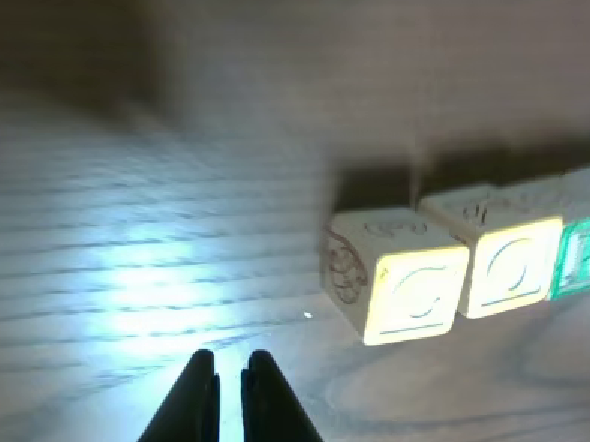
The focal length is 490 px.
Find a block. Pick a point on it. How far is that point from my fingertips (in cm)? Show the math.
Where the fingertips would meet: pixel (220, 378), depth ≈ 9.5 cm
Block: pixel (394, 258), depth ≈ 13.6 cm
Ahead = object depth - fingertip depth = 13.6 - 9.5 = 4.1 cm
Right of the fingertips ≈ 4.8 cm
Down from the fingertips ≈ -1.9 cm
Total distance = √(ahead² + right² + down²) = √(4.1² + 4.8² + (-1.9)²) = 6.6 cm
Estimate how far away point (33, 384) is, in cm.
15.4
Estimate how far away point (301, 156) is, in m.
0.149
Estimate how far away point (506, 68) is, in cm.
15.7
